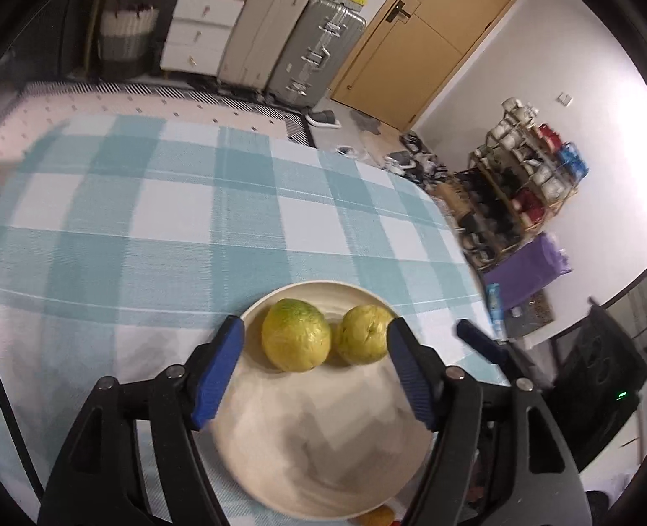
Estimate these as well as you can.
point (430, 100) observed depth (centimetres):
189
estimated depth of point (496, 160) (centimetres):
129
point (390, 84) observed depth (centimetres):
172
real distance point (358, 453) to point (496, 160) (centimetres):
176
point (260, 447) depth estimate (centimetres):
14
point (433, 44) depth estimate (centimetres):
136
